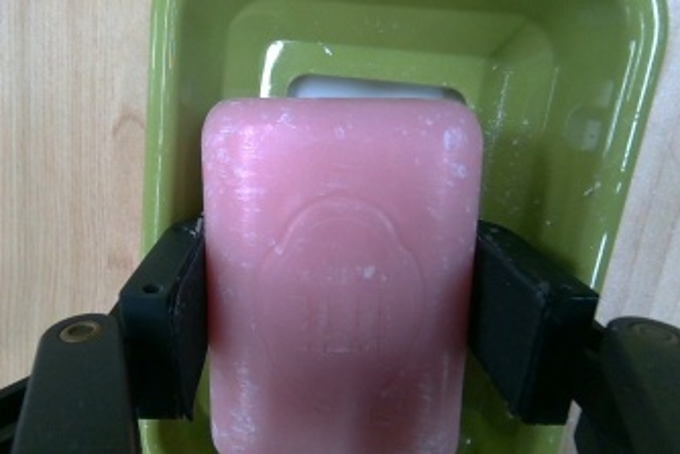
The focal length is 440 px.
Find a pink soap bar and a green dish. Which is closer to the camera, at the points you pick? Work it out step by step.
Pink soap bar: pixel (341, 178), depth ≈ 7.0 cm
Green dish: pixel (548, 64), depth ≈ 9.6 cm
Compare the depths: 7.0 < 9.6
Closer: pink soap bar
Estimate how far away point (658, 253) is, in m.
0.11
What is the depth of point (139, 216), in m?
0.13
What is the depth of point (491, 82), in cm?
10.7
